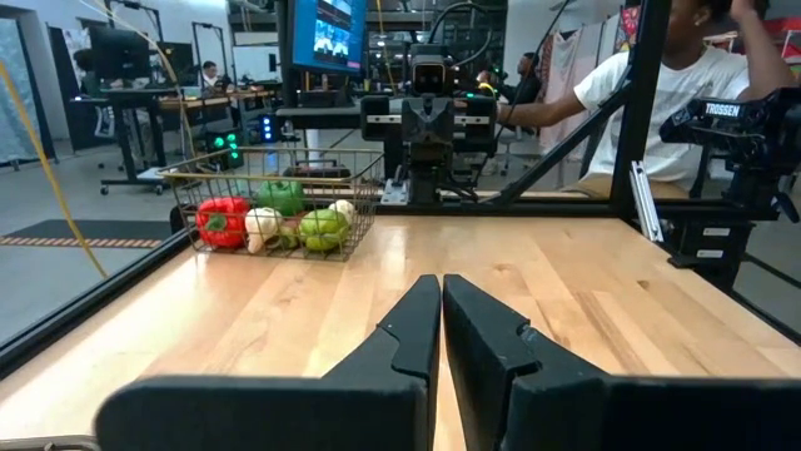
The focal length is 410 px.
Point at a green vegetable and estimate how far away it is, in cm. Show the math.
Position in the image: (323, 227)
Opposite edges: (299, 229), (348, 229)
Size in pixels = 348 - 299 = 49 px
True size ~ 6.9 cm
Depth = focal length * true size / size in pixels = 410 * 6.9 / 49 = 57.7 cm
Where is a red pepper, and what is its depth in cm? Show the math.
Position in the image: (223, 211)
Opposite edges: (222, 197), (222, 247)
Size in pixels = 247 - 197 = 50 px
True size ~ 7.4 cm
Depth = focal length * true size / size in pixels = 410 * 7.4 / 50 = 60.7 cm
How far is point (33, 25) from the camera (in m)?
4.940
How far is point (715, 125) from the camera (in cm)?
72.8
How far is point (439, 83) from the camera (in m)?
0.577
